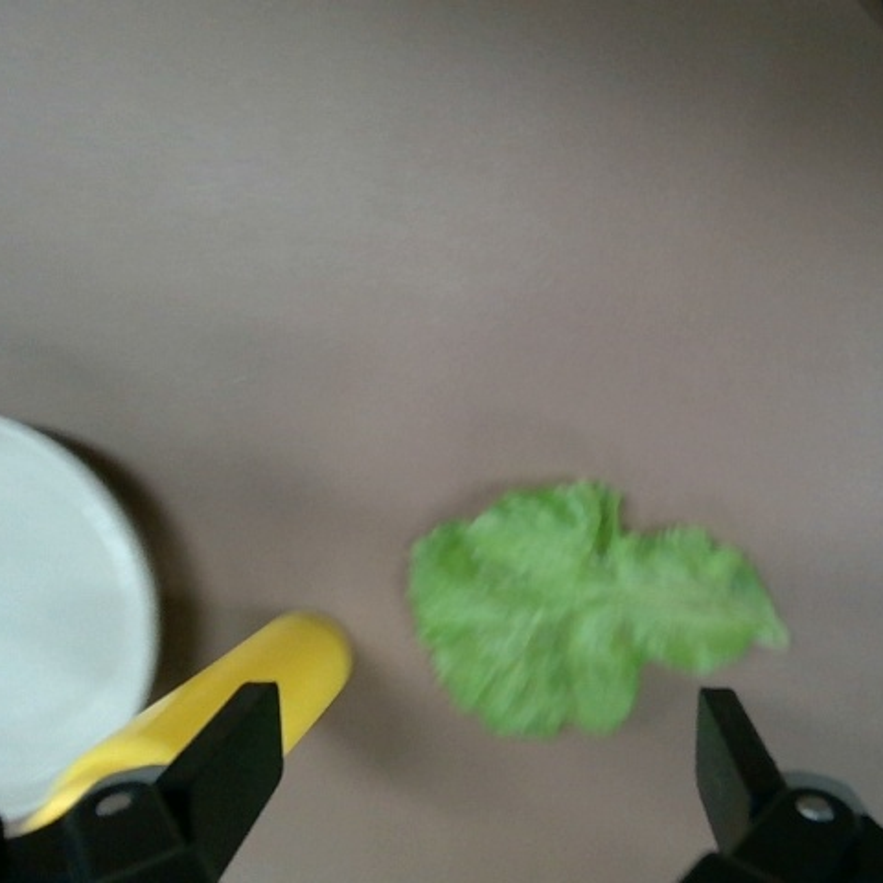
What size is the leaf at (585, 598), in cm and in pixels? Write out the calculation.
True span: about 14.3 cm
Edge pixels: (436, 671), (711, 537)
Span in pixels = sqrt((711 - 436)^2 + (671 - 537)^2) = 306 px
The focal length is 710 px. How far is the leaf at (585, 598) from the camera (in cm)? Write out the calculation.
Depth = focal length * true span / span in pixels = 710 * 14.3 / 306 = 33.2 cm
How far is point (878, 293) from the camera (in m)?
0.309
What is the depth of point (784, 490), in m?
0.320
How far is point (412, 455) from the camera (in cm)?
33.2
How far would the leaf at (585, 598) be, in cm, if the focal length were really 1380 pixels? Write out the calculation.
Depth = focal length * true span / span in pixels = 1380 * 14.3 / 306 = 64.5 cm
